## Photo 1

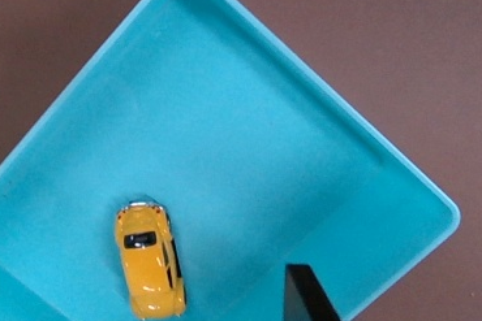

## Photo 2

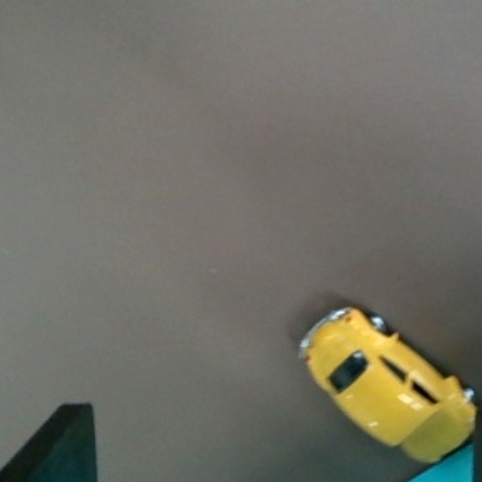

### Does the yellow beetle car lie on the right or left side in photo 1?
Left

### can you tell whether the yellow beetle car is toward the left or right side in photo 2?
Right

